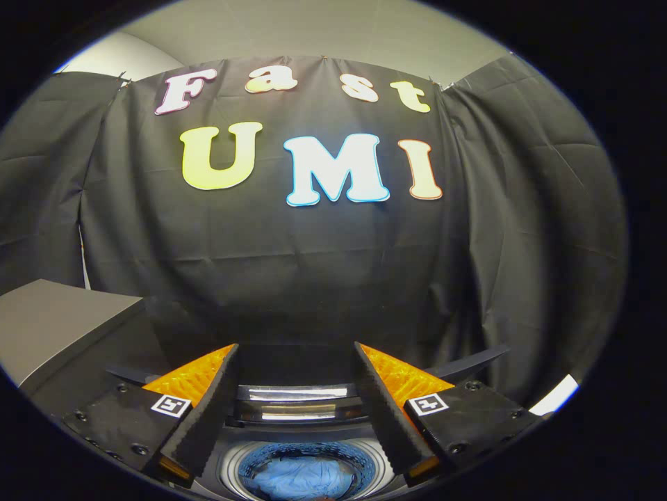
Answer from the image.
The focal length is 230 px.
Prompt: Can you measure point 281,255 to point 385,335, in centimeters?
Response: Just about 55.9 cm.

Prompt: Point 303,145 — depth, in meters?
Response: Close to 0.753 m.

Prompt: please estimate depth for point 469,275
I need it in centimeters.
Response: Around 75.5 cm.

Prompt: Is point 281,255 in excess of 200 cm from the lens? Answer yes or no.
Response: no

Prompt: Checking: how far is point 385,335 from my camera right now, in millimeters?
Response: I'd estimate 863 mm.

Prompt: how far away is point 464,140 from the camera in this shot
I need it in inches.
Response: 32.5 in.

